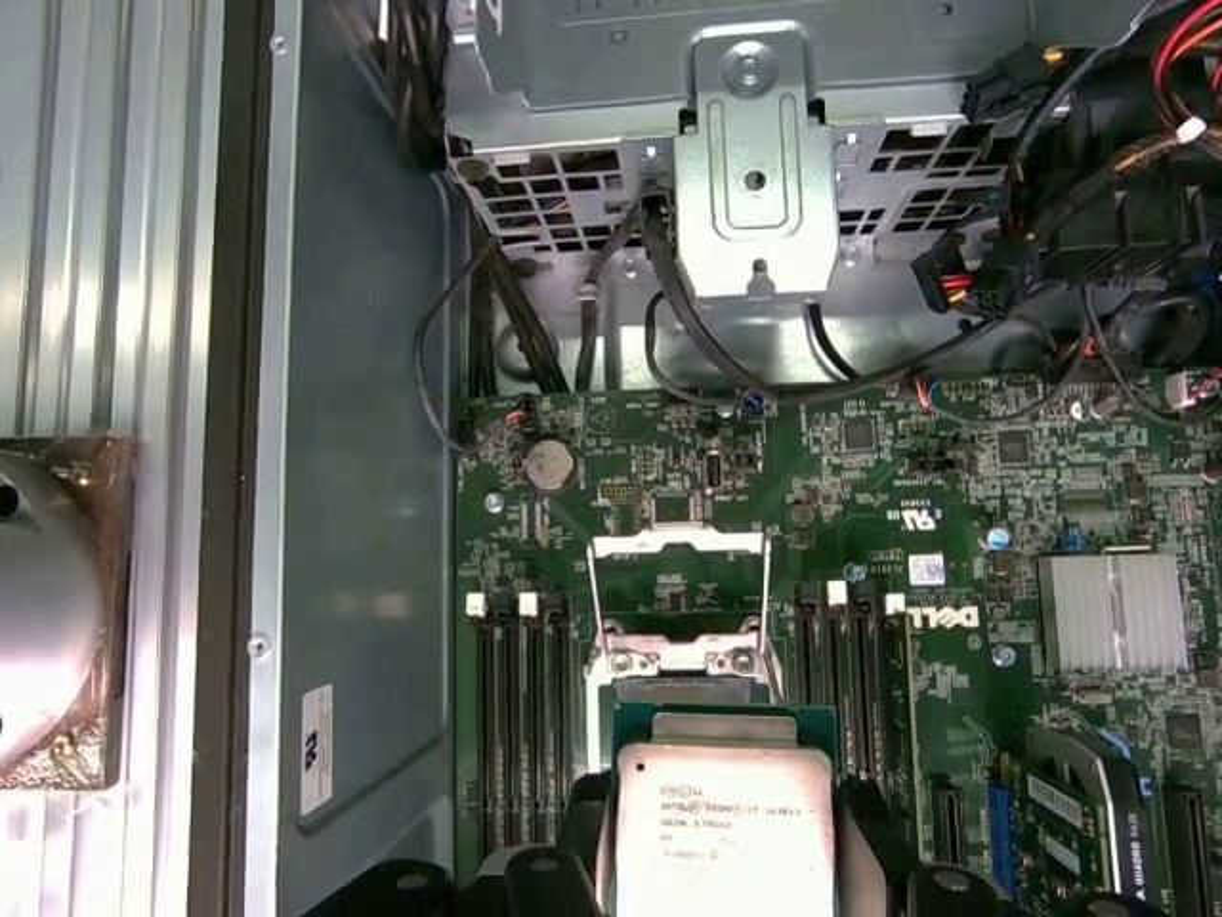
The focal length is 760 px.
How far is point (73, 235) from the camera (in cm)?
36.9
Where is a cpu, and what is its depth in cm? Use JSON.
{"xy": [724, 812], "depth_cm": 14.1}
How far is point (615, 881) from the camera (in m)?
0.142
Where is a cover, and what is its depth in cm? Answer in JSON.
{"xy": [686, 608], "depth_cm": 29.6}
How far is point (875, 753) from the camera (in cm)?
27.9
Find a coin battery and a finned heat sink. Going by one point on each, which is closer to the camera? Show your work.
Coin battery: pixel (550, 461), depth: about 30.3 cm
Finned heat sink: pixel (1112, 612), depth: about 27.0 cm
Depths: 27.0 < 30.3
Closer: finned heat sink
